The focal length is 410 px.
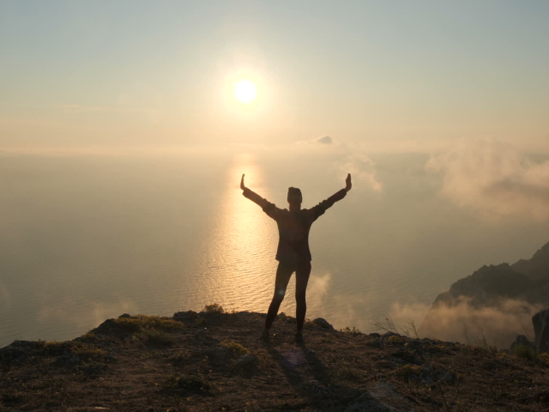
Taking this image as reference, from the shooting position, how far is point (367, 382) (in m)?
7.92

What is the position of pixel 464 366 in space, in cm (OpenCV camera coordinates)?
(427, 365, 939)

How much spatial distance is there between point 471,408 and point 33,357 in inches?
344

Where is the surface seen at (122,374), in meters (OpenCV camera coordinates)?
(-3.11, 3.46, 8.32)

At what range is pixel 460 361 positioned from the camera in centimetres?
977

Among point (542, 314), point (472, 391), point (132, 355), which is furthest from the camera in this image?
point (542, 314)

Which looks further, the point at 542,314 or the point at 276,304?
the point at 542,314

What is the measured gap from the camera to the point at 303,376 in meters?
8.24

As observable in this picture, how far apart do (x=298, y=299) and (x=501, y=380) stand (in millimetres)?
4573

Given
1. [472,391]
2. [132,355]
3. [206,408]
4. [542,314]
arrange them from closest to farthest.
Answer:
[206,408]
[472,391]
[132,355]
[542,314]

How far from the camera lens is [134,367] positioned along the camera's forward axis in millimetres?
8819

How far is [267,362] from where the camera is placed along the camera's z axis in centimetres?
901

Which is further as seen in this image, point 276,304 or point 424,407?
point 276,304

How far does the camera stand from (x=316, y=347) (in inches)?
418

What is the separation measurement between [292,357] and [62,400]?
15.9 feet

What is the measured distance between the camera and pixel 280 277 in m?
10.3

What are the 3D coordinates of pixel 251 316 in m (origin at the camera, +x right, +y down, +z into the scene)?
(-0.80, 3.87, 14.30)

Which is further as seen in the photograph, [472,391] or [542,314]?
[542,314]

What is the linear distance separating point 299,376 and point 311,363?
2.96 ft

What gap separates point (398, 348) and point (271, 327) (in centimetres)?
384

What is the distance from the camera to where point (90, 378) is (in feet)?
26.3

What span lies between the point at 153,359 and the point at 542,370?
874 centimetres

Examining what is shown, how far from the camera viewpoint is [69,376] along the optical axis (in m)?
8.01
